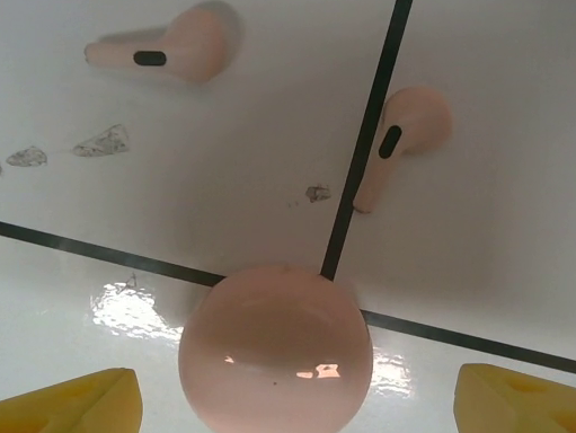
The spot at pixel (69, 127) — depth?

11.4 cm

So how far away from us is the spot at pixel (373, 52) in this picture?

10.9 cm

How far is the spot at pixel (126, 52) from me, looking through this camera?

10.8 cm

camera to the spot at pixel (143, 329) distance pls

12.6 cm

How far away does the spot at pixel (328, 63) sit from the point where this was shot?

11.0 cm

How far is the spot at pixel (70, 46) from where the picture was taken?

11.0 cm

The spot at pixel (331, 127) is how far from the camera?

11.3 cm

